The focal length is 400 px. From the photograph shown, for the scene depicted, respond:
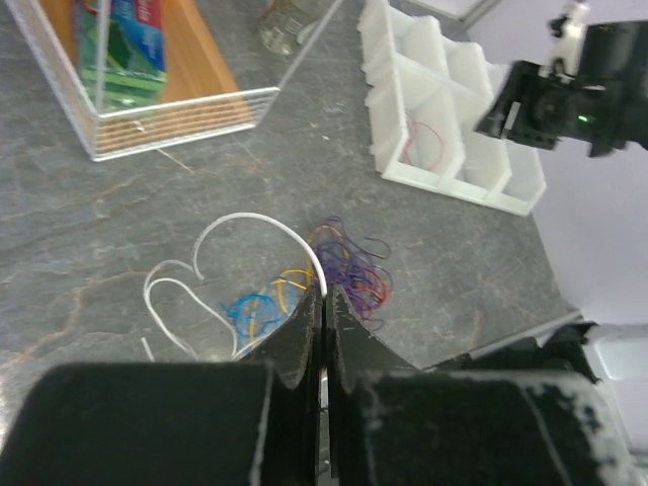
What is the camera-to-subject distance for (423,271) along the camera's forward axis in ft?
1.989

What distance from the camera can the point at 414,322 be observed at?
0.566m

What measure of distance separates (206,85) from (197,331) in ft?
0.961

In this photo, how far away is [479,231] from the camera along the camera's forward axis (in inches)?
28.14

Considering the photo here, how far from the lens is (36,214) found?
1.174 feet

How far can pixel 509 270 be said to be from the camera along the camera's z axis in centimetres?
73.1

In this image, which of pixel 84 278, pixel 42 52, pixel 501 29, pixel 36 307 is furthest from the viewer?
pixel 501 29

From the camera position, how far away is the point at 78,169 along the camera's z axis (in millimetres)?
388

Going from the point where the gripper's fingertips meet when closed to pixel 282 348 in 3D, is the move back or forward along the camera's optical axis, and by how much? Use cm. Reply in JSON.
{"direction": "back", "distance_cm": 6.3}

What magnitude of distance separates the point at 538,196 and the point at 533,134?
263 millimetres

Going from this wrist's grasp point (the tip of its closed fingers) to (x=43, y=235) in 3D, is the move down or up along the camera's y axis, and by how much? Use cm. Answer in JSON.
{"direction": "up", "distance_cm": 2.7}

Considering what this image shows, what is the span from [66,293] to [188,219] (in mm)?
135

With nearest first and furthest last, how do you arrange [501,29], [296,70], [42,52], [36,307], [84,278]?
[36,307], [84,278], [42,52], [296,70], [501,29]

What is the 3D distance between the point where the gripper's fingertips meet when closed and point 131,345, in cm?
29.5

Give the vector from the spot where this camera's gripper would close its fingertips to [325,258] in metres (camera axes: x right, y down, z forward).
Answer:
(-0.004, 0.000, 0.366)

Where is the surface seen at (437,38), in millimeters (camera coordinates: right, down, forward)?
(187, -356, 684)

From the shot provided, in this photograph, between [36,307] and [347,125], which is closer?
[36,307]

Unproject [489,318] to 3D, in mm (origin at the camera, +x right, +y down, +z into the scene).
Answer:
(266, 124, 659)

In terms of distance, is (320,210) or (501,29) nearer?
(320,210)

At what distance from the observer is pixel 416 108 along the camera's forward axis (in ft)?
2.275

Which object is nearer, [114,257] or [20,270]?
[20,270]

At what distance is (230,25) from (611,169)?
0.727 m

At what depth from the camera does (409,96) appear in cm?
66.7

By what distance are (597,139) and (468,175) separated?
12.45 inches

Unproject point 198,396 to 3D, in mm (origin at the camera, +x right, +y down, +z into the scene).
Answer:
(-11, 12, 32)

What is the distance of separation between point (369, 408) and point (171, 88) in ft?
1.632

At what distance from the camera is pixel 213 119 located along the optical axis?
0.456 m
